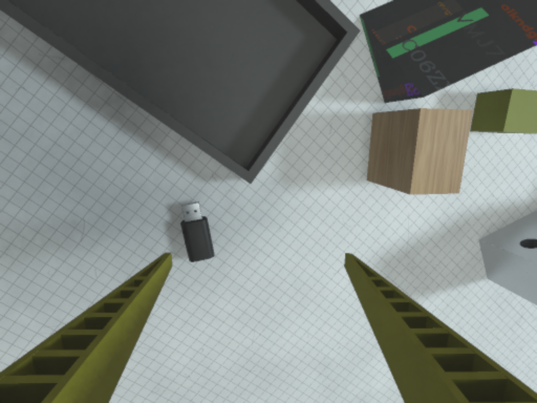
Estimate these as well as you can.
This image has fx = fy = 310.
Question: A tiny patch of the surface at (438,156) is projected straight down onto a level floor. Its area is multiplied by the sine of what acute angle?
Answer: 90°

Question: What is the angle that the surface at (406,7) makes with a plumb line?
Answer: 55°

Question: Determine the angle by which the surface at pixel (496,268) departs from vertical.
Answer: 0°

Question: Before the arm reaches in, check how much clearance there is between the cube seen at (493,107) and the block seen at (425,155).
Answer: 0.052 m

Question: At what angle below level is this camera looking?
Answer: 73°

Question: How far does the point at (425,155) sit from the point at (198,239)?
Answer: 0.156 m

